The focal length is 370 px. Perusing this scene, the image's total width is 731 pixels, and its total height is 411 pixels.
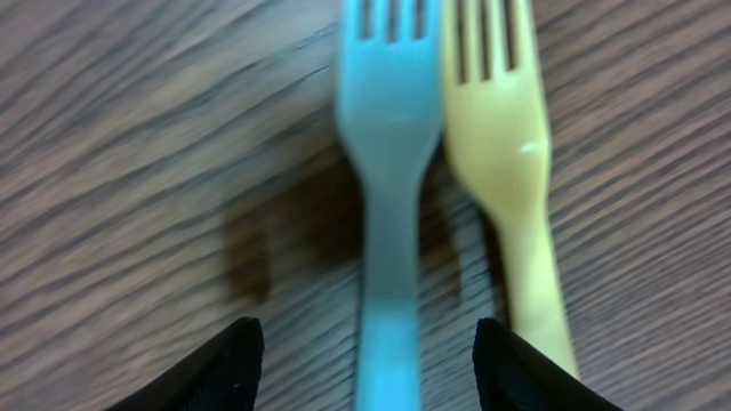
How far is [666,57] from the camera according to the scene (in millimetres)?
94

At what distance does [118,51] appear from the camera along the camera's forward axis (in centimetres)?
9.2

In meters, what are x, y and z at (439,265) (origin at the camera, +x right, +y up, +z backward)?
(0.022, -0.018, -0.107)

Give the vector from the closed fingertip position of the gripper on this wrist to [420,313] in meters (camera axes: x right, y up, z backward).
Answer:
(0.018, 0.002, -0.016)

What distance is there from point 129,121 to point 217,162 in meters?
0.024

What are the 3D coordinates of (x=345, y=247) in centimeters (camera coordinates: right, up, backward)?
(-0.5, -1.2, -10.5)

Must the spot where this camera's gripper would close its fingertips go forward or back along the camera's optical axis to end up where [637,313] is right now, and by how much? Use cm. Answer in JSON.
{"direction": "forward", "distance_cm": 1.8}

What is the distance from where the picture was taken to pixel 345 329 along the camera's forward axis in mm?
112

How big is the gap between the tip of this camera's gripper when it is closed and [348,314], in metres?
0.016

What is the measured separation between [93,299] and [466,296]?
0.110 m

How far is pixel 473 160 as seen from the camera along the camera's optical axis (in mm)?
93

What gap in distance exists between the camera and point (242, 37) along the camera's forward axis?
0.091 metres

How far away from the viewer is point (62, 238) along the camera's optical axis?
0.103m

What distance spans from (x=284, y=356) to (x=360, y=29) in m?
0.095

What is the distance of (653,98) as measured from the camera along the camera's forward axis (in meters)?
0.097

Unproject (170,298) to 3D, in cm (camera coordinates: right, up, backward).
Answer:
(-5.6, -2.8, -10.8)

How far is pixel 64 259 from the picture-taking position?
10.5 centimetres

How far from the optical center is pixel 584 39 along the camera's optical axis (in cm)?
9.3

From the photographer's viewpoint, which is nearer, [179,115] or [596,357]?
[179,115]

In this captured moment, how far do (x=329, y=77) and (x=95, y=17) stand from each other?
5.8 centimetres

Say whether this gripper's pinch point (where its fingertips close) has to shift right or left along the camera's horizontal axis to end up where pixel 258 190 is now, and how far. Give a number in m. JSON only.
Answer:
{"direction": "left", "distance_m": 0.028}

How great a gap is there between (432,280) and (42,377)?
12.4 centimetres

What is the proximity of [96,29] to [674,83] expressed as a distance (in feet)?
0.484

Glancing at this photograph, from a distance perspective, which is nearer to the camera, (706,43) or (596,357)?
(706,43)
